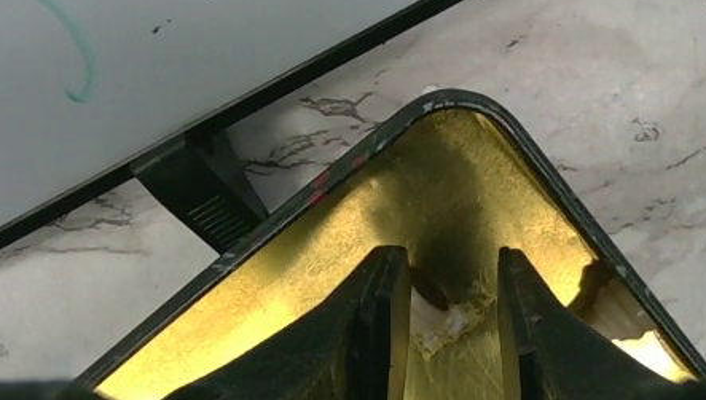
Give me the range from the camera to the surface at (705, 112). Answer in mm.

168 mm

Give me the range from the camera to the surface at (185, 77). Answer in mm.

147 mm

Give me the range from the camera to the surface at (19, 188). Answer in mm.

159 mm

Give me the range from the camera to the surface at (604, 66). Answer in mm.

170 mm

Give me the range from the camera to the surface at (40, 182). Answer in mm.

159 mm

